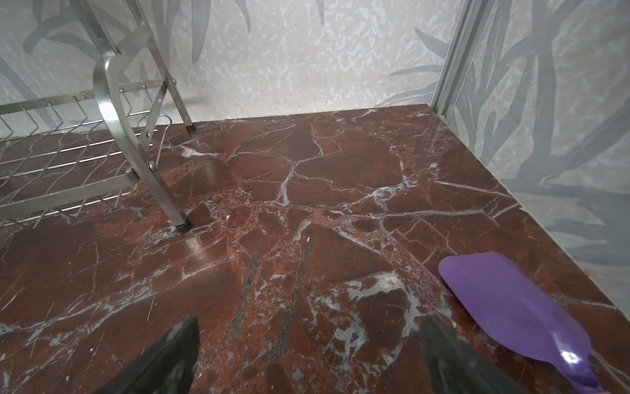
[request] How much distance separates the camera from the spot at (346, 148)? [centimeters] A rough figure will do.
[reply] 35 centimetres.
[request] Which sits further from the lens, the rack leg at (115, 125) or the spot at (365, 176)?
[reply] The spot at (365, 176).
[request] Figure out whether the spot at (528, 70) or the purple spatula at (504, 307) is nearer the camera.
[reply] The purple spatula at (504, 307).
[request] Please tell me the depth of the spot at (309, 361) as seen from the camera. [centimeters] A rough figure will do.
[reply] 17 centimetres.
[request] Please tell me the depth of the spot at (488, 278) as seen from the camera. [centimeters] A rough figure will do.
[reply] 19 centimetres.
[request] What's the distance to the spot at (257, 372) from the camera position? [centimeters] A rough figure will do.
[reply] 16 centimetres.
